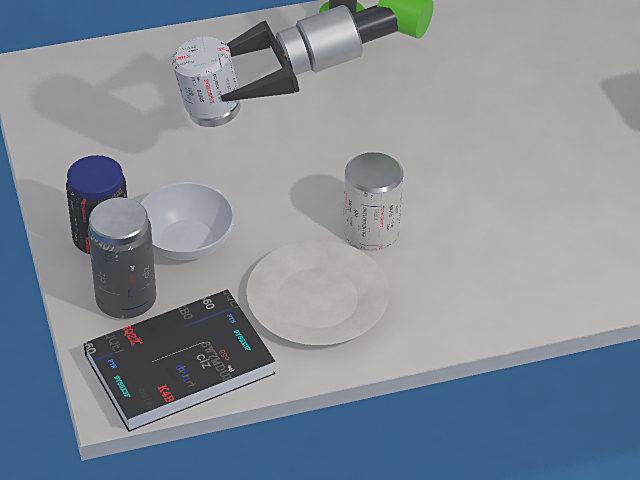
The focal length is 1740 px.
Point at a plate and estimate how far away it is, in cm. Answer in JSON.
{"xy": [317, 292], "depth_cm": 218.4}
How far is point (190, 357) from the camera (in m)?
2.080
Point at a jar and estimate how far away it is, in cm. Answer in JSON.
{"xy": [122, 258], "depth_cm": 206.9}
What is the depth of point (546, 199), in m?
2.312
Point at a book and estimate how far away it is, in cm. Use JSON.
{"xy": [179, 359], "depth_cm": 207.8}
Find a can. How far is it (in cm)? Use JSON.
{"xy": [372, 200], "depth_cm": 217.3}
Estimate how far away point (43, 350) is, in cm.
319.7
